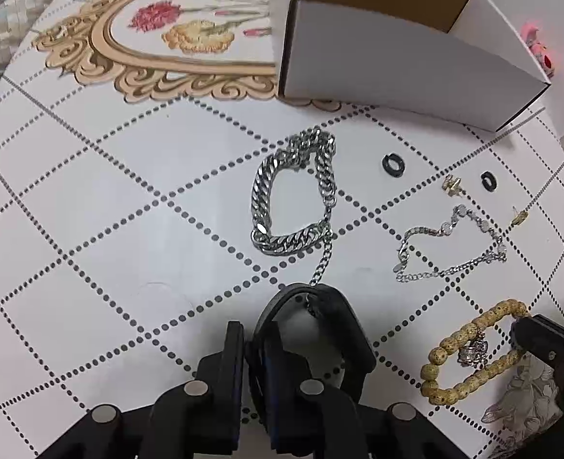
deeper object, the round table @ (77, 261) vs the surface at (177, 70): surface at (177, 70)
the open white box @ (393, 62) depth (centimeters): 14.0
depth of the surface at (390, 311) (centimeters): 14.0
distance camera to the surface at (219, 116) (centimeters): 15.8
distance from camera to the surface at (416, 299) (centimeters): 14.3
the surface at (477, 359) camera distance (centimeters): 13.8
lens-to-surface at (160, 288) distance (centimeters): 13.0
